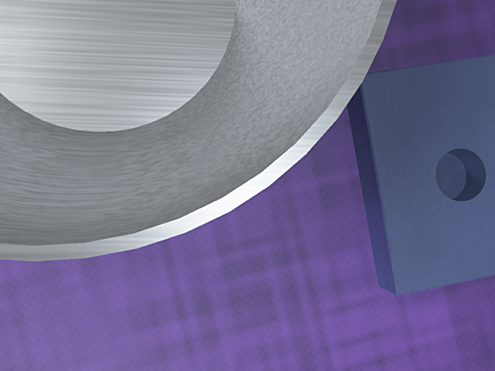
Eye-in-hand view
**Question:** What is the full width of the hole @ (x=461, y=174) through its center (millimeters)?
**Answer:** 15

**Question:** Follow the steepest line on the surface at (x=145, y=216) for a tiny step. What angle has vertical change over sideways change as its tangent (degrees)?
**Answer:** 69

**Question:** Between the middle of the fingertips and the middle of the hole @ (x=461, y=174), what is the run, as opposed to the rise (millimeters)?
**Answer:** 71

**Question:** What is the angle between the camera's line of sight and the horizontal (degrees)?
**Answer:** 84

